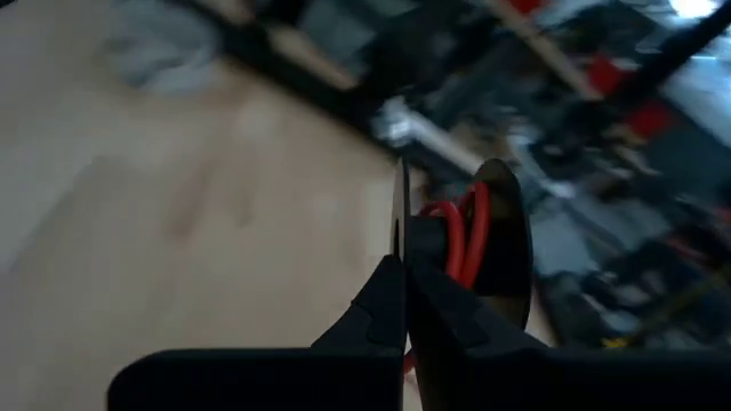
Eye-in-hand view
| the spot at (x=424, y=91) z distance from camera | 288.7 cm |
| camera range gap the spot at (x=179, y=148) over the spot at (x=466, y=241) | 21.6 cm |
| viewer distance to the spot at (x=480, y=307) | 7.1 cm |
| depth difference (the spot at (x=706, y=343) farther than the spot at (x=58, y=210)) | 179.9 cm |
